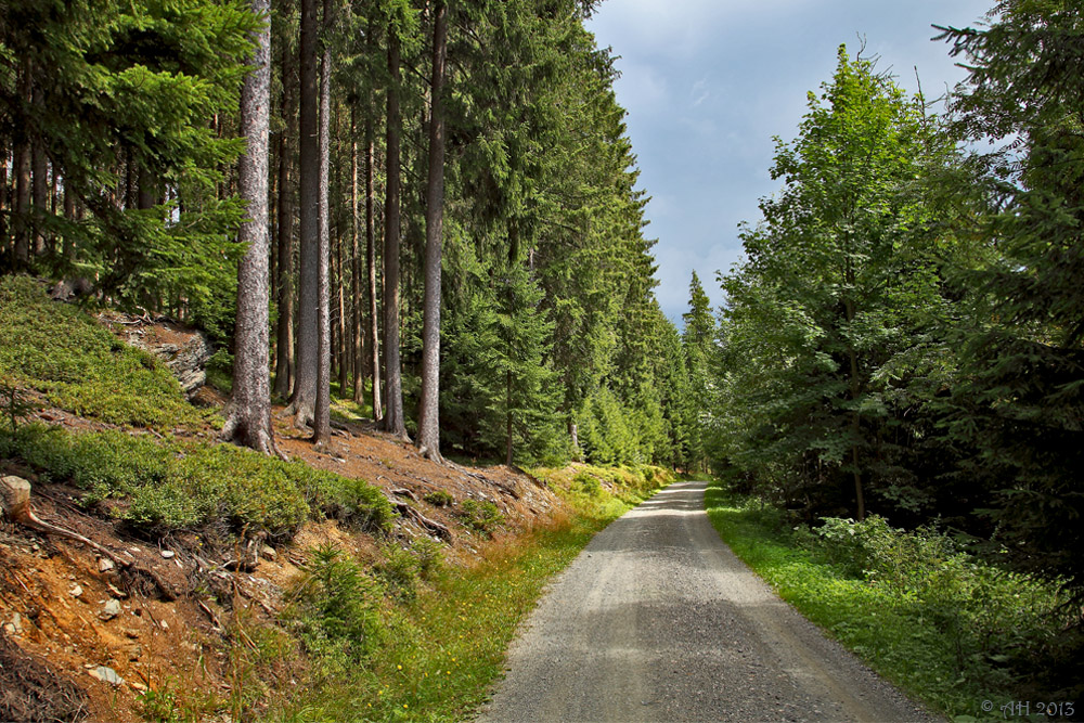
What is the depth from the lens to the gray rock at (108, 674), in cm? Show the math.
Opposite edges: (87, 670), (124, 680)
Real size across the view ≈ 26.3 cm
Size in the image = √((124 - 87)² + (680 - 670)²) = 38 px
Focal length ≈ 550 px
Distance from the camera = focal length × real size / size in the image = 550 × 26.3 / 38 = 380.7 cm
